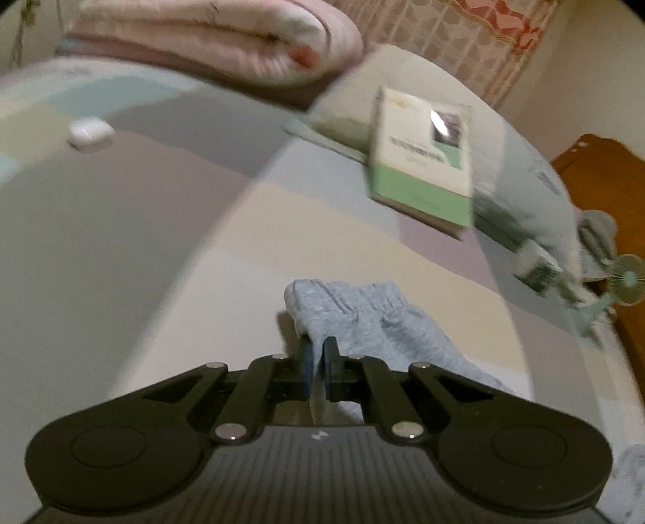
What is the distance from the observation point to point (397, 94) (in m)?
0.452

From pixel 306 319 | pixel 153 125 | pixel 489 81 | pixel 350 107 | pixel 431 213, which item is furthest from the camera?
pixel 489 81

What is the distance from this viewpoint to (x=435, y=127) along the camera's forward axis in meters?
0.442

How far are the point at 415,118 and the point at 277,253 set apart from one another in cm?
37.2

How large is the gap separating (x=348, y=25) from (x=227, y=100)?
1.269 ft

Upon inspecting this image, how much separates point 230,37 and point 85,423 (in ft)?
2.297

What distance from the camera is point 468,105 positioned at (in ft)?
1.458

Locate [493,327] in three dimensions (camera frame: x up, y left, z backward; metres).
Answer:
(-0.063, -0.199, -0.298)

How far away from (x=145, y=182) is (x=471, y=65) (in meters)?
2.254

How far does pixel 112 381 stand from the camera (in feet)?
0.392

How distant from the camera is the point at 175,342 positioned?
0.152m

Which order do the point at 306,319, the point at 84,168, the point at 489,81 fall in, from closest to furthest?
the point at 306,319 → the point at 84,168 → the point at 489,81

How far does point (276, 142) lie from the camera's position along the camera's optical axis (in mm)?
405

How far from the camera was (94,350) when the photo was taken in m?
0.124

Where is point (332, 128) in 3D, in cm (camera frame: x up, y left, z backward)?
(24.8, -2.2, -47.8)

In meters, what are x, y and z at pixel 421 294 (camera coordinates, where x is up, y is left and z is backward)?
(-0.022, -0.100, -0.283)

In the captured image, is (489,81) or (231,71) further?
(489,81)

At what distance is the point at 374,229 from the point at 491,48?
219.7 cm

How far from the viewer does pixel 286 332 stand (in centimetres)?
19.1

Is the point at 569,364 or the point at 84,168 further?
the point at 569,364

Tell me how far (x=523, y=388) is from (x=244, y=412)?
0.307 meters

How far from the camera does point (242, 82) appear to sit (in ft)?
1.763

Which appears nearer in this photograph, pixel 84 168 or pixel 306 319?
pixel 306 319
